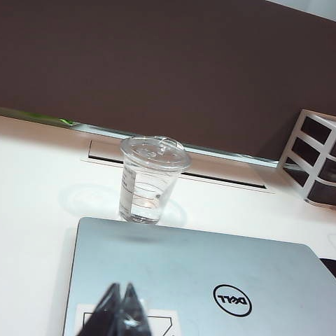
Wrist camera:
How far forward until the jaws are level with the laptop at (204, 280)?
17.5 cm

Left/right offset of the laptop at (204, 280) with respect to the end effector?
right: 6.2 cm

